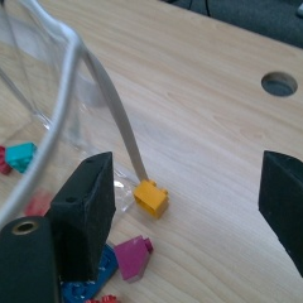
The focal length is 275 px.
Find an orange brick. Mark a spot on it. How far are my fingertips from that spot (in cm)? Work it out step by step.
Where the fingertips would meet: pixel (185, 167), depth ≈ 11.2 cm
Orange brick: pixel (150, 197), depth ≈ 27.8 cm
Forward = object depth - fingertip depth = 27.8 - 11.2 = 16.6 cm
Right of the fingertips ≈ -2.2 cm
Down from the fingertips ≈ 4.0 cm
Distance = sqrt(forward^2 + right^2 + down^2) = sqrt(16.6^2 + (-2.2)^2 + 4.0^2) = 17.2 cm
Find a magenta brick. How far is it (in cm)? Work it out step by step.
Pixel: (133, 256)
Opposite edges: (129, 239), (142, 277)
Size in pixels = sqrt((142 - 129)^2 + (277 - 239)^2) = 40 px
Physical size ≈ 3.7 cm
Depth = focal length * physical size / size in pixels = 275 * 3.7 / 40 = 25.4 cm
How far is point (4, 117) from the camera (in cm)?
38.6
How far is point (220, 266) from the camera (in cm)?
26.9
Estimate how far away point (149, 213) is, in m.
0.297
